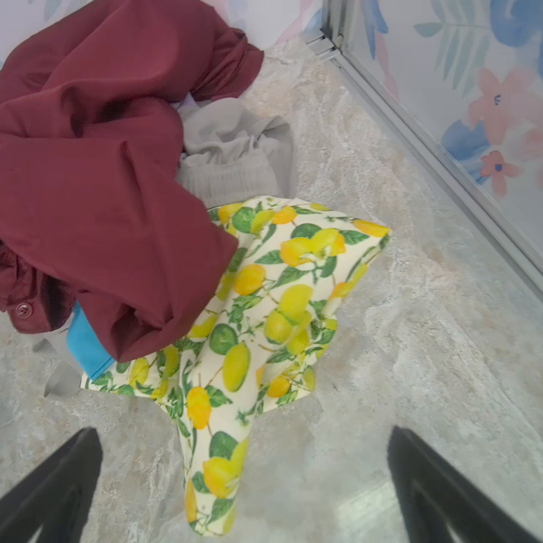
Query: Would turning the camera to the left make the maroon button @ (24, 308) drift toward the edge of the frame? Format: JSON
Result: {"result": "no"}
Query: Between the maroon button @ (24, 308) and the image centre, which has the larger pixel x-coordinate, the object or the centre? Format: JSON
Result: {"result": "the centre"}
